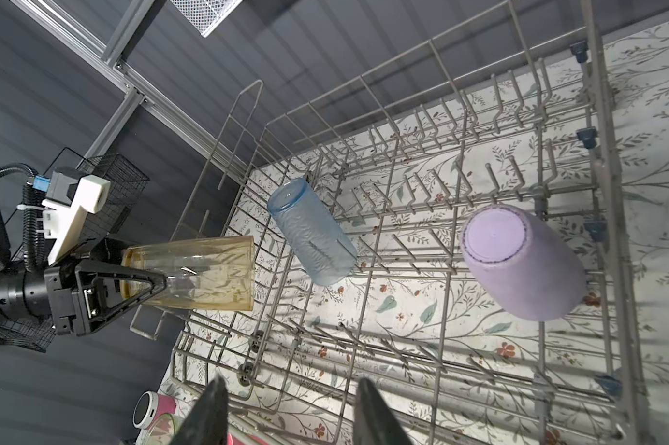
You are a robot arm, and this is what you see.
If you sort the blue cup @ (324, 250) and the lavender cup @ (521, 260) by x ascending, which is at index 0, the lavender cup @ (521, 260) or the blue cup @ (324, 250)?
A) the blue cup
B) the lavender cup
A) the blue cup
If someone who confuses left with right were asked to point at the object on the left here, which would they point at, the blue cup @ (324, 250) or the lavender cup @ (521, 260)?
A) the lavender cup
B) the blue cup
A) the lavender cup
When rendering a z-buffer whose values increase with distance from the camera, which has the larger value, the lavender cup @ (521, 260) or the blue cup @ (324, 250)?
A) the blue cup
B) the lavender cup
A) the blue cup
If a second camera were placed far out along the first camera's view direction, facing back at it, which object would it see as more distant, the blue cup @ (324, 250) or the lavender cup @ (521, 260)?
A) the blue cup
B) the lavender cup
B) the lavender cup
